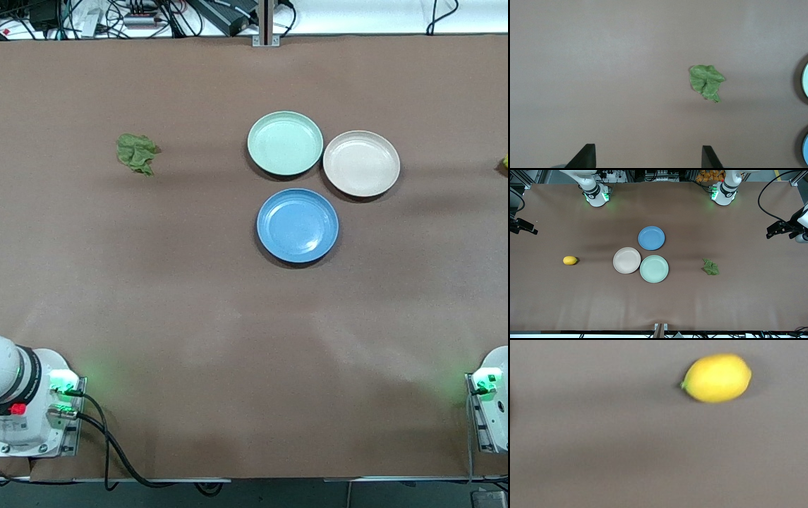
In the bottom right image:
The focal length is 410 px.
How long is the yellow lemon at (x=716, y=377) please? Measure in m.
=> 0.095 m.
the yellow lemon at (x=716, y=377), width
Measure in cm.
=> 6.0 cm.
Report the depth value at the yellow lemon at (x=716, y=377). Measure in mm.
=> 520 mm.
